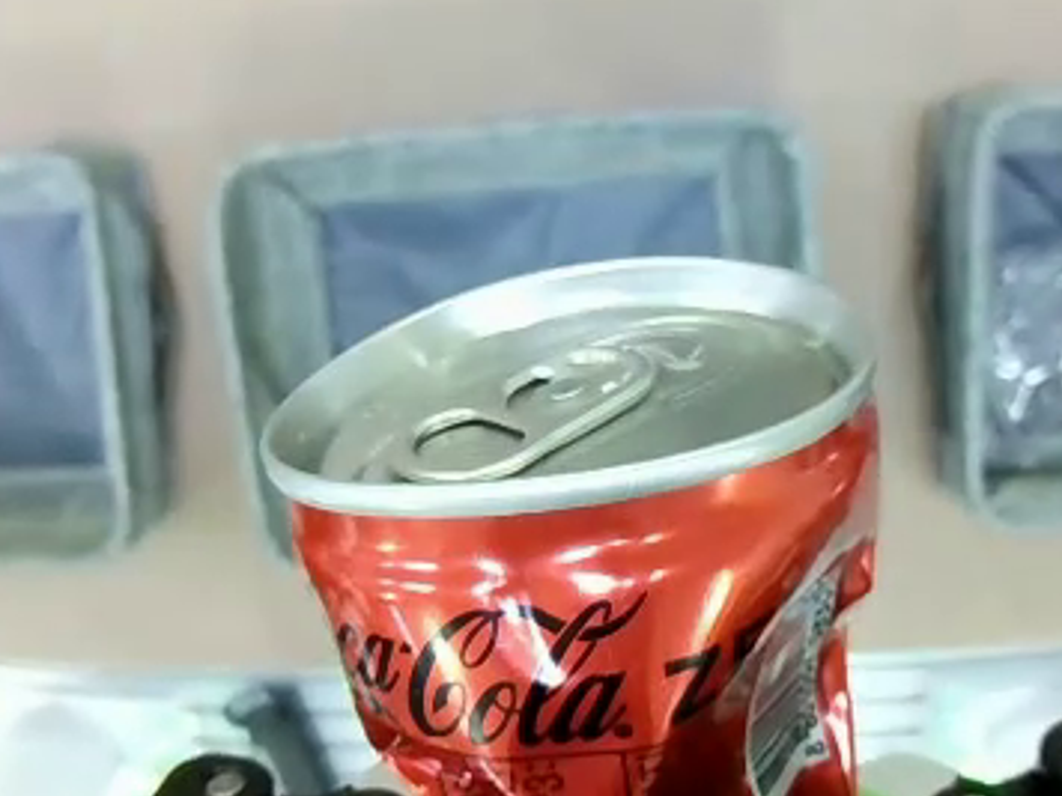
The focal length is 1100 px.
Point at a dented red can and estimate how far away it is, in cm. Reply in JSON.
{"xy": [580, 585], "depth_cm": 9.7}
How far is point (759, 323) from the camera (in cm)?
13.9
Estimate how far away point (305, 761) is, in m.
0.804
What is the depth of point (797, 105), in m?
0.564
